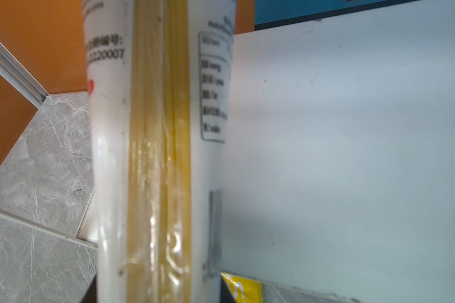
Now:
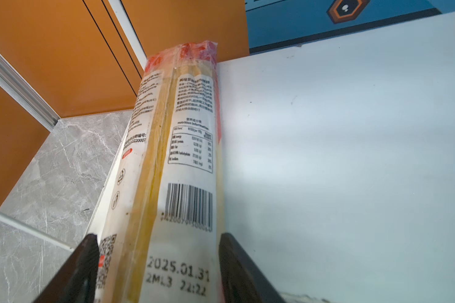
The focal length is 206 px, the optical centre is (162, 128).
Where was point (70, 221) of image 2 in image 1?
[62, 202]
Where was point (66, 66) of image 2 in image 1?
[54, 37]
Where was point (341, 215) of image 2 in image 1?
[370, 207]
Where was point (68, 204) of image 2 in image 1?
[59, 184]
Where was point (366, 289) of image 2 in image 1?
[401, 289]
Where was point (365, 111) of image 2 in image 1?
[395, 93]
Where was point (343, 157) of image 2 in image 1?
[371, 143]
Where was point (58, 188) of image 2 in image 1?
[48, 167]
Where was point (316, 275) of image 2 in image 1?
[343, 272]
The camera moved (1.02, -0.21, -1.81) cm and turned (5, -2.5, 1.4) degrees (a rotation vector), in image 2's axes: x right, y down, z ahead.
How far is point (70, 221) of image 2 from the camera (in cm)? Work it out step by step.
Same point in image 1: (62, 202)
Lens distortion: small, but non-square pixels can throw off triangulation
Depth ≈ 39.0 cm
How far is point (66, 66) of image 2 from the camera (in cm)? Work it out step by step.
Same point in image 1: (54, 37)
Lens distortion: small, but non-square pixels can throw off triangulation
Depth ≈ 52.4 cm
